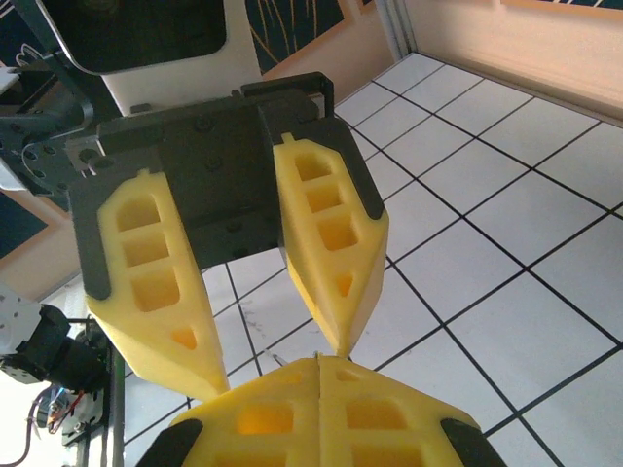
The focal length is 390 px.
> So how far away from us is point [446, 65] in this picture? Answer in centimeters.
About 67.1 centimeters from the camera.
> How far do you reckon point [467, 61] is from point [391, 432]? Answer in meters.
approx 0.726 meters
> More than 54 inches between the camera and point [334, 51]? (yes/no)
no
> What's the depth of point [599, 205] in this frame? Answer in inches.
15.3 inches from the camera.
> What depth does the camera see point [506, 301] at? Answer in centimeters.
Looks like 37.2 centimeters.
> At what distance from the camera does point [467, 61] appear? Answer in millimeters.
I'd estimate 653 millimeters.
